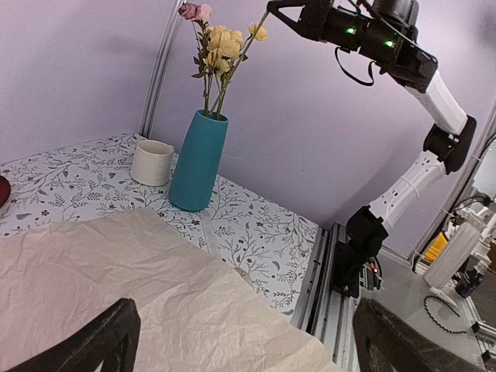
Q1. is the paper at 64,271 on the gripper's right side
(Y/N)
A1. N.

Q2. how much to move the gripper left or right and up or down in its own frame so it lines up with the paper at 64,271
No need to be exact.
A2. It's 0.27 m left and 0.17 m down in the gripper's frame.

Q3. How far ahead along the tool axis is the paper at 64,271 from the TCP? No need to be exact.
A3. Estimated 0.16 m.

